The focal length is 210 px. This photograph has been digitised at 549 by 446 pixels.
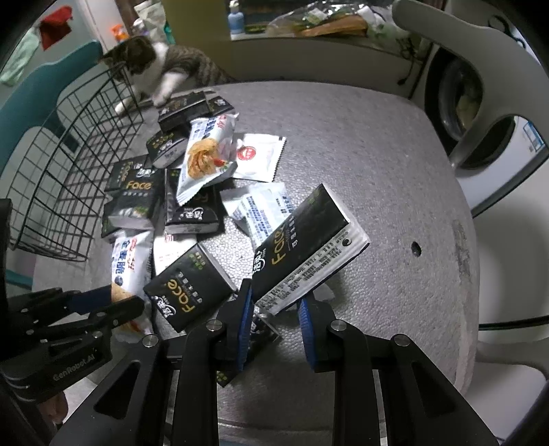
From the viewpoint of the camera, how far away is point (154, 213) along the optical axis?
0.179m

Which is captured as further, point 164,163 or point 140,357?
point 164,163

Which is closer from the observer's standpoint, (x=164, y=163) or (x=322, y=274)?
(x=322, y=274)

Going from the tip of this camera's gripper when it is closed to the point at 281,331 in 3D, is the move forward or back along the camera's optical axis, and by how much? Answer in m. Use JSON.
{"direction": "forward", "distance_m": 0.028}

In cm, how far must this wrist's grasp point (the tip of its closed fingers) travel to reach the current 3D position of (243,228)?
7.4

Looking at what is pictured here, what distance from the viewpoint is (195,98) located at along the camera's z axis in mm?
212

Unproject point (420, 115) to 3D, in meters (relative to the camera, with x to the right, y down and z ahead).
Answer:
(0.239, -0.185, 0.248)

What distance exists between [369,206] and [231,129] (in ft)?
0.528

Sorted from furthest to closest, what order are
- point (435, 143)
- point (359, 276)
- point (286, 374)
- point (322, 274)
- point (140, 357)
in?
1. point (435, 143)
2. point (359, 276)
3. point (286, 374)
4. point (322, 274)
5. point (140, 357)

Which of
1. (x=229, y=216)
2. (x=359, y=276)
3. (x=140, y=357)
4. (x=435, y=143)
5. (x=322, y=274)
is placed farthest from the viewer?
(x=435, y=143)

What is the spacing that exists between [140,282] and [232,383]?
118 mm

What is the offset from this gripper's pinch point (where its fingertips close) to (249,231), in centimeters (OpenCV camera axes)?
(-2.1, -3.4, 4.3)

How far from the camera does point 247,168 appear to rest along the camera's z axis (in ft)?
0.707

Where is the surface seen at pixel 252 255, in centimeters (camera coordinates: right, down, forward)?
(-1.9, 2.4, 18.2)

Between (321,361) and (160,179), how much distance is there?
20.1 centimetres

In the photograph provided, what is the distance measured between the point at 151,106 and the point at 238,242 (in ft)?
1.087

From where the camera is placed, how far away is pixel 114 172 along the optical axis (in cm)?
20.9

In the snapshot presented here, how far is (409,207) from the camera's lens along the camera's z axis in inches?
7.50

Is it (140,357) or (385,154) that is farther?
(385,154)

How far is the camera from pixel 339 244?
8.7cm

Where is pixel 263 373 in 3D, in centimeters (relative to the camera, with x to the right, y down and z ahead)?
(-0.9, 11.9, 14.5)

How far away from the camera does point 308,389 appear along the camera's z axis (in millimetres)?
136

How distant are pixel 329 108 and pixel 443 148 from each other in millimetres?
183

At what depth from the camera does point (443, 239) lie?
17.5cm

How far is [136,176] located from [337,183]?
8.22 inches

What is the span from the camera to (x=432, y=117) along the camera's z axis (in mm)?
508

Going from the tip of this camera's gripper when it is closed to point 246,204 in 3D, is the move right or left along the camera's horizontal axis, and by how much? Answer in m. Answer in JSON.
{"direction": "left", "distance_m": 0.025}
